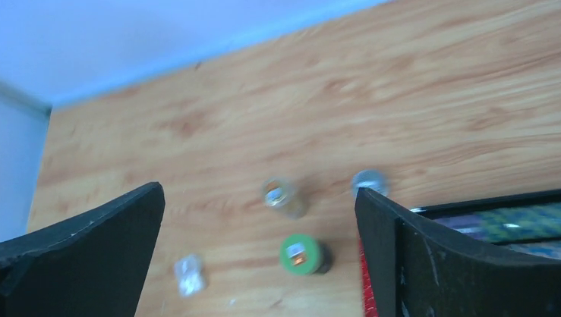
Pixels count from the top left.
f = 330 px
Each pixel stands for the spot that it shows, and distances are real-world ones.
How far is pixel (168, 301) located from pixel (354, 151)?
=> 406 millimetres
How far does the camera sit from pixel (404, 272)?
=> 94 millimetres
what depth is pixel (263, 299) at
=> 503 millimetres
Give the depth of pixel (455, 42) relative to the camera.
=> 541 millimetres
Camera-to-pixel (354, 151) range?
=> 536 millimetres
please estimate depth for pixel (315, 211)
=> 523 millimetres
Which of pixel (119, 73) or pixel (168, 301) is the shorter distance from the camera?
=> Pixel (168, 301)
